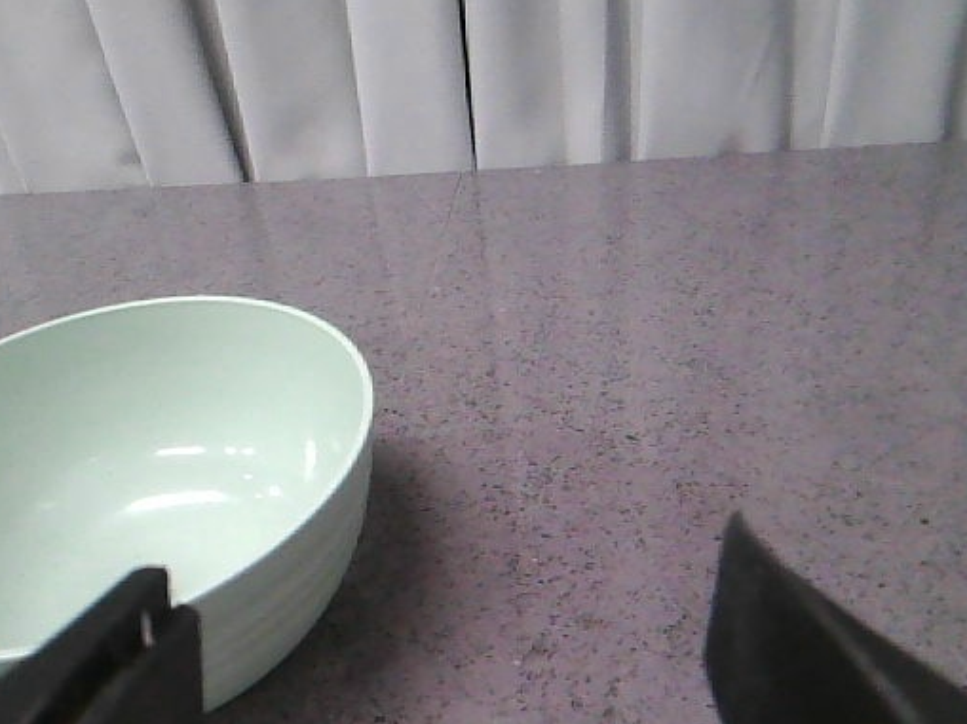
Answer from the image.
<question>Relative to the gripper, how far over to the left or right is the bowl @ (183, 434) (mm)?</question>
<answer>left 118 mm</answer>
<question>What's the approach-axis offset to the bowl @ (183, 434) from the fingertips (mm)?</question>
<answer>292 mm</answer>
